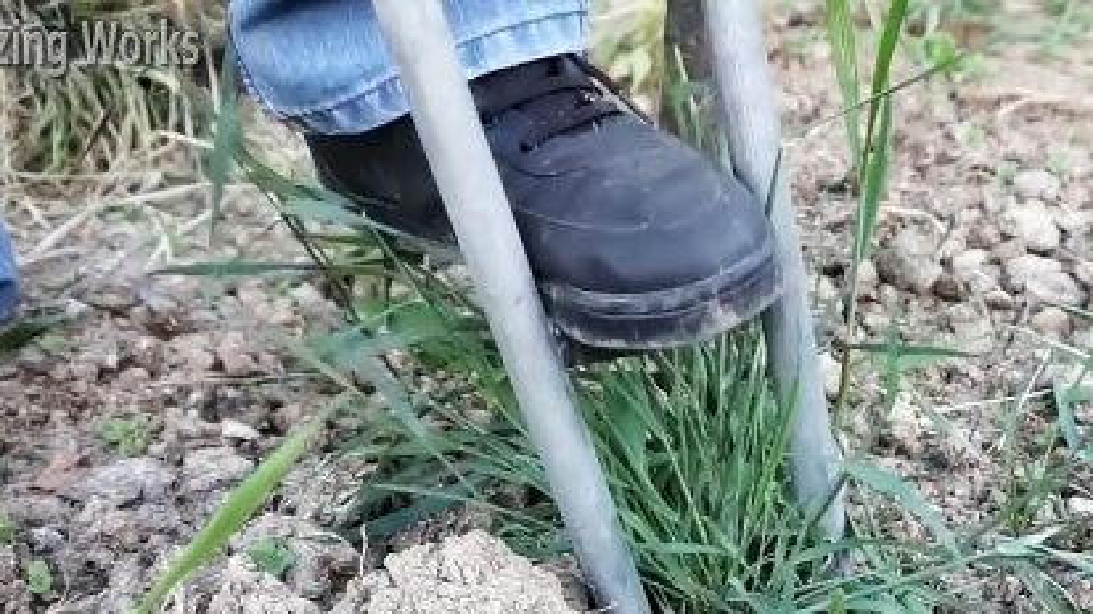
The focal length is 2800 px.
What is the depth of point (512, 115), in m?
1.529
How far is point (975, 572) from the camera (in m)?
1.569
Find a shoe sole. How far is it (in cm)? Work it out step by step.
Pixel: (628, 308)
Edge pixels: (363, 213), (760, 313)
Span in the image = sqrt((760 - 363)^2 + (313 - 213)^2) = 409 px
Physical span ≈ 20.9 cm
Depth = focal length * physical span / span in the image = 2800 * 20.9 / 409 = 143.1 cm
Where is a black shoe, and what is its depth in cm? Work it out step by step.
Pixel: (588, 210)
Edge pixels: (313, 136), (779, 284)
Span in the image = sqrt((779 - 313)^2 + (284 - 136)^2) = 489 px
Physical span ≈ 25.4 cm
Depth = focal length * physical span / span in the image = 2800 * 25.4 / 489 = 145.4 cm
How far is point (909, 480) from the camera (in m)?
1.653
